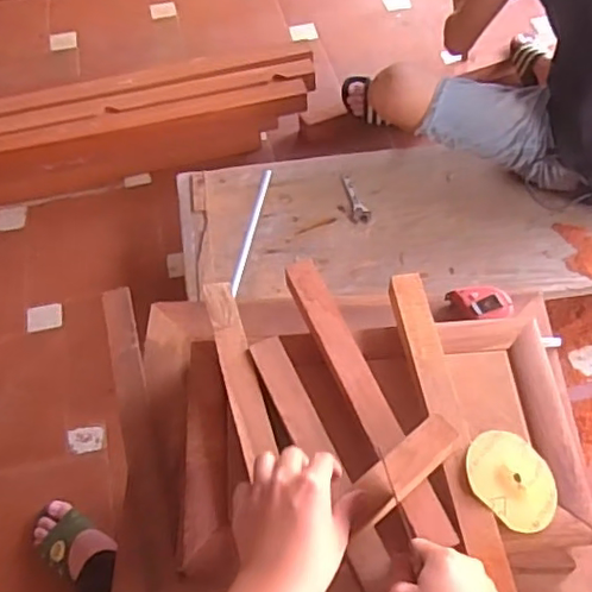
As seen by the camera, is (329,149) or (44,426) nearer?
(44,426)

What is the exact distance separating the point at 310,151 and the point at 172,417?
1.15 m

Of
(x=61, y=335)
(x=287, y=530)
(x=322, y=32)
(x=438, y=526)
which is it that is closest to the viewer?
(x=287, y=530)

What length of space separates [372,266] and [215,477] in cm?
75.3

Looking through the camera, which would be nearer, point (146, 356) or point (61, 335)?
point (146, 356)

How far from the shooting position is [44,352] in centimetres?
139.8

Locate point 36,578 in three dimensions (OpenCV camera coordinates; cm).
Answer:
(-42.7, 46.4, 110.5)

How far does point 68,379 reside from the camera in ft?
4.43

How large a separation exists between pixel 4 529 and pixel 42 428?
0.647 feet

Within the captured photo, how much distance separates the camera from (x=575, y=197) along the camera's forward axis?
1.36 m

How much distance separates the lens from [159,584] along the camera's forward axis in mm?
633

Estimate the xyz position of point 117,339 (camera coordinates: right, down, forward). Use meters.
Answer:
(-0.211, 0.052, 0.803)

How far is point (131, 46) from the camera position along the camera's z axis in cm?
203.6

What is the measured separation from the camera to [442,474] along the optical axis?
0.60m

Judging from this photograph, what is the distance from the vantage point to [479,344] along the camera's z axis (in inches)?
28.25

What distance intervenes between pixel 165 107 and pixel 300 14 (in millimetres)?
739

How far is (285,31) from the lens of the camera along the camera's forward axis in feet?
6.76

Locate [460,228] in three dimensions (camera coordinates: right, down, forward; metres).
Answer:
(0.329, -0.133, 1.362)

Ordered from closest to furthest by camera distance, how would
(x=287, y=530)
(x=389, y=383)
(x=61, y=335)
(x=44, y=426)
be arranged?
(x=287, y=530)
(x=389, y=383)
(x=44, y=426)
(x=61, y=335)

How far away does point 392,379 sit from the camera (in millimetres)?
683

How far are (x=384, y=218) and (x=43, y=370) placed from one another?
2.469 feet

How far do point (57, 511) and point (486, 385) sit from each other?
31.58 inches

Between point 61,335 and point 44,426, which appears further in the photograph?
point 61,335
